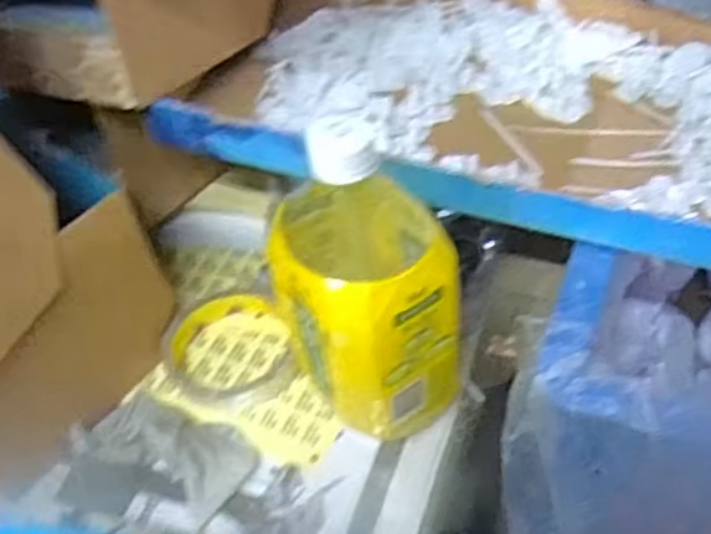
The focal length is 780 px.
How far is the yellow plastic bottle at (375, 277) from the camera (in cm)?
42.9
